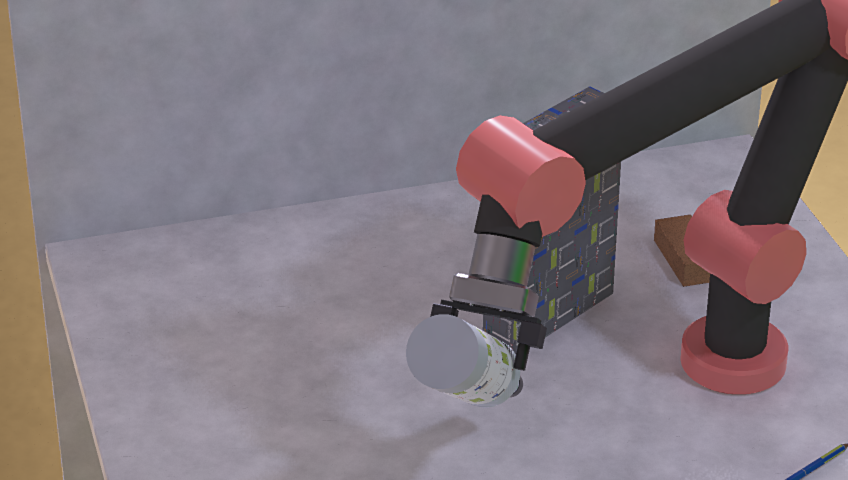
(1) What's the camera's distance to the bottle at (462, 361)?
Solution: Approx. 2.22m
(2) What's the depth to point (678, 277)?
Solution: Approx. 2.80m
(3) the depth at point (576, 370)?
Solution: Approx. 2.64m
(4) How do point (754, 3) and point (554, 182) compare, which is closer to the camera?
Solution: Point (554, 182)
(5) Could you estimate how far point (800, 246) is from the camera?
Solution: Approx. 2.54m
